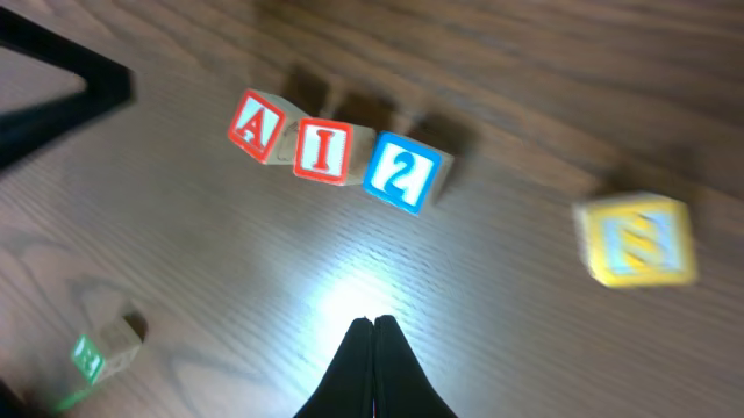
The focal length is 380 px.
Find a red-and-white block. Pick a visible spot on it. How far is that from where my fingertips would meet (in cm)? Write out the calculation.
Where the fingertips would meet: at (367, 345), depth: about 9.5 cm
Red-and-white block: at (334, 143), depth: about 18.1 cm
Forward = object depth - fingertip depth = 18.1 - 9.5 = 8.6 cm
Right of the fingertips: about -1.6 cm
Down from the fingertips: about -6.5 cm
Total distance = sqrt(forward^2 + right^2 + down^2) = sqrt(8.6^2 + (-1.6)^2 + (-6.5)^2) = 10.9 cm
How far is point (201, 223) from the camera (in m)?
0.260
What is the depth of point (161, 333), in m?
0.288
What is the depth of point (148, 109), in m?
0.268
